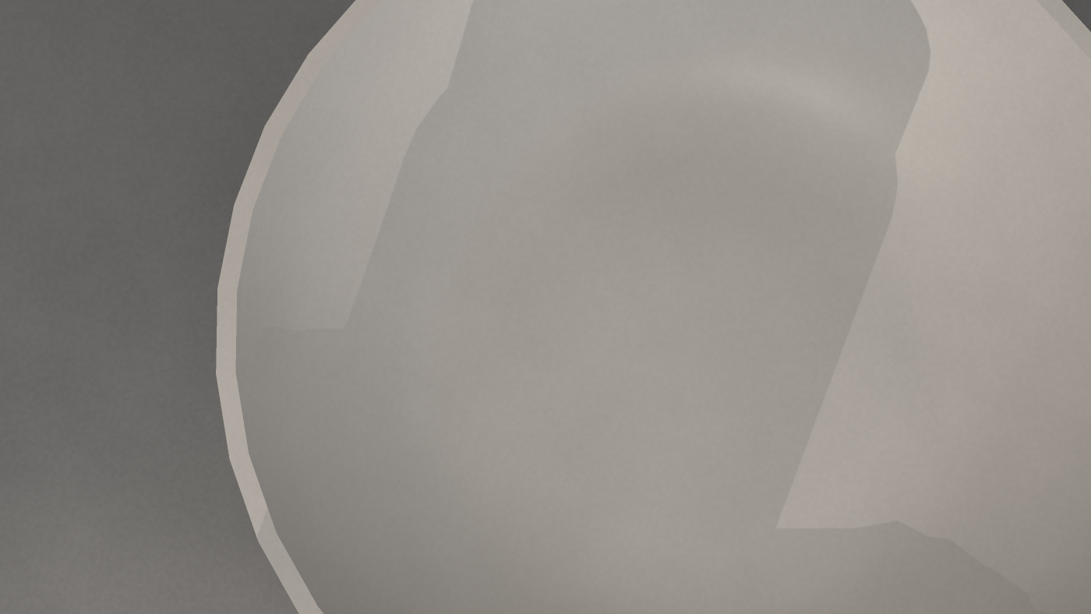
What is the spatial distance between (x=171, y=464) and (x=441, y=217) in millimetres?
59

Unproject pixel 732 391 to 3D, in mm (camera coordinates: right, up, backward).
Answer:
(30, -14, -419)

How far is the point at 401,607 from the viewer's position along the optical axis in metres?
0.40

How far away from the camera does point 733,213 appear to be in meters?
0.42

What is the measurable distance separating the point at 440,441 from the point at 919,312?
0.264 ft

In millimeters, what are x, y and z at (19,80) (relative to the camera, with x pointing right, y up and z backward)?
(-87, 38, -432)

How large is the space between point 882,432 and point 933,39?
0.06 m

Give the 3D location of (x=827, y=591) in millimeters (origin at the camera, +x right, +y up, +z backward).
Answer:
(45, -45, -413)

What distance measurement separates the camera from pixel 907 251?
1.387 ft

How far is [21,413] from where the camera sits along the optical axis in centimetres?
42.2

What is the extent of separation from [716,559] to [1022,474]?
0.05 metres

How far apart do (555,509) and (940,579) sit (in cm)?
6.2

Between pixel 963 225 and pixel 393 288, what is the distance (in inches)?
3.66

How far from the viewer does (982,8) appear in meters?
0.41

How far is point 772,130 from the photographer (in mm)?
426

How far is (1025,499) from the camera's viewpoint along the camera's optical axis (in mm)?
408

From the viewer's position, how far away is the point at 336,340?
16.16 inches

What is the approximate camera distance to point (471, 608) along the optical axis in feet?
1.33
